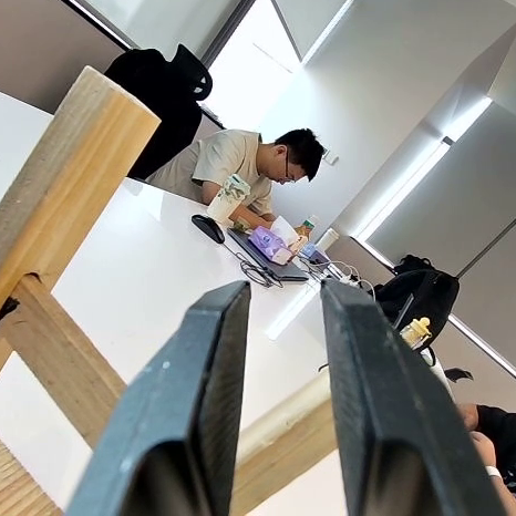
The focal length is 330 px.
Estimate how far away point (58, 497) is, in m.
0.22
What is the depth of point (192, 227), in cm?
85.1
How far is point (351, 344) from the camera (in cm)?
6.9
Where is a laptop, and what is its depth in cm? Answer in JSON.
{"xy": [286, 272], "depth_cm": 106.0}
